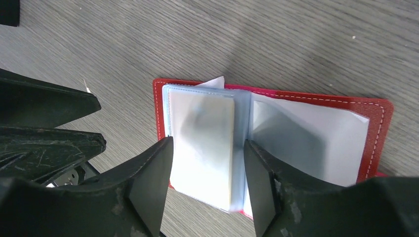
what's the side-to-side gap from the fingers to the holder @ (306,138)
(Unit: cm) Answer: 6.2 right
